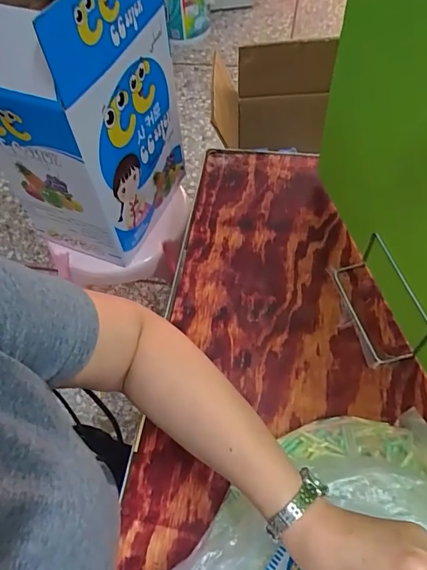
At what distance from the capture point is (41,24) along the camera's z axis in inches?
20.64

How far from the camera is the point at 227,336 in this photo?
0.58 metres

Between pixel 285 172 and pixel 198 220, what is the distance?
177 mm

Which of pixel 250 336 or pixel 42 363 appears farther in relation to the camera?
pixel 250 336

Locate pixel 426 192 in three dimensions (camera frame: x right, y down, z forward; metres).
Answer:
(0.301, -0.129, 0.613)

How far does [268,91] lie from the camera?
1.02 m

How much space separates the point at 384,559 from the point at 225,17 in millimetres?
2581

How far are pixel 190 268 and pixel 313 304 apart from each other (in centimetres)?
18.9

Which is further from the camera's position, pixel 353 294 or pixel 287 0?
pixel 287 0

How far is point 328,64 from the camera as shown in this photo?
3.068ft

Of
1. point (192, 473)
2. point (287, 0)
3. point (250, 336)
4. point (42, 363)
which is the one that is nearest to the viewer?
point (42, 363)

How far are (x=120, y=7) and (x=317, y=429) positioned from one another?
0.65 meters

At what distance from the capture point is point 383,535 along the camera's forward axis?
0.874 feet

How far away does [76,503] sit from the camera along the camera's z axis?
25.9cm

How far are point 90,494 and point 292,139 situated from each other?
104.7 centimetres

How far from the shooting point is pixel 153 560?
0.43 meters

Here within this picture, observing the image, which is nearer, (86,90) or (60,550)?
(60,550)

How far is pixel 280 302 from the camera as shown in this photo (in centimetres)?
59.8

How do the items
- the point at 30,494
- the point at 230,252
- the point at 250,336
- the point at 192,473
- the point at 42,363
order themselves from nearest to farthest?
1. the point at 30,494
2. the point at 42,363
3. the point at 192,473
4. the point at 250,336
5. the point at 230,252

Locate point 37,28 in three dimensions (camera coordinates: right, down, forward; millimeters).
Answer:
(-215, -311, 522)

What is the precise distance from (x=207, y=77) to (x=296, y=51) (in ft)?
3.93

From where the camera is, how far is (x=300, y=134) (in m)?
1.11

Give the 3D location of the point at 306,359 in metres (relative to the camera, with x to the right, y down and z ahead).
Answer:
(0.121, 0.098, 0.550)
